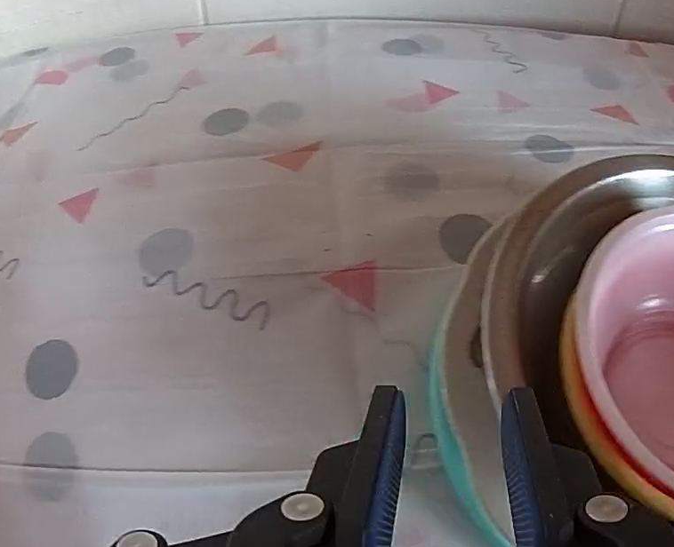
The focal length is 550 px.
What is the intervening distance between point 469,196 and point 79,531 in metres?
0.253

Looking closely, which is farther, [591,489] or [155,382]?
[155,382]

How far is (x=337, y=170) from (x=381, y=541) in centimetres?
24.4

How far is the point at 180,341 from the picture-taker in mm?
240

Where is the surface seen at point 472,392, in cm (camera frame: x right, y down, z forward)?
(4.2, 3.8, 16.5)

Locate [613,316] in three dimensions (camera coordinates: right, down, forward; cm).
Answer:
(9.7, 1.6, 17.7)

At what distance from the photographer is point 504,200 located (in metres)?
0.286

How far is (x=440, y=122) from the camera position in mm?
329

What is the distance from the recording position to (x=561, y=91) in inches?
13.94

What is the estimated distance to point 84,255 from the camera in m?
0.273

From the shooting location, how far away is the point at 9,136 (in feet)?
1.125

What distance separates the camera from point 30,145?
33.4cm

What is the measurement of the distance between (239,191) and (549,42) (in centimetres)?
28.7

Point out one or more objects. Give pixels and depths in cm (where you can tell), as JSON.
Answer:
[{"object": "patterned tablecloth", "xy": [142, 280], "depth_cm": 26.1}, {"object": "teal-rimmed plate", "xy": [453, 439]}, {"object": "steel bowl", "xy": [667, 194], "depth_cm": 18.6}, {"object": "yellow bowl", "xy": [573, 402], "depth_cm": 14.2}]

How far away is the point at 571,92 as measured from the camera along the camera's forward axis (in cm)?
35.4

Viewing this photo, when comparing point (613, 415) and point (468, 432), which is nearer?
point (613, 415)

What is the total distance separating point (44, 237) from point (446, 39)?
323 millimetres

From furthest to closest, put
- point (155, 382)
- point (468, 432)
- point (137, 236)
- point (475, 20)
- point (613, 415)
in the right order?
point (475, 20) > point (137, 236) > point (155, 382) > point (468, 432) > point (613, 415)
